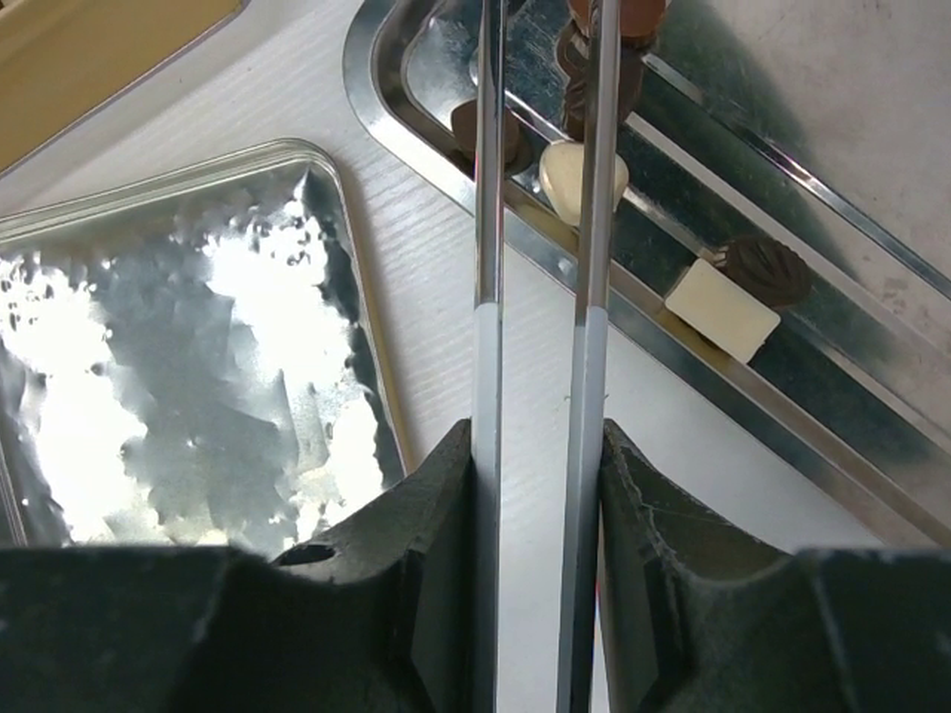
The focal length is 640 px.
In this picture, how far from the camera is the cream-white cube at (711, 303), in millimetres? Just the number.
226

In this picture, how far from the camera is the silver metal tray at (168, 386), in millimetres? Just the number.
262

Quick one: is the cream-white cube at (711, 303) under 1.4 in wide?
Yes

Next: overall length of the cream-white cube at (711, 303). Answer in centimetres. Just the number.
3.6

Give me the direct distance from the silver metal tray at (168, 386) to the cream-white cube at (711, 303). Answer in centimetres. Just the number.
21.8

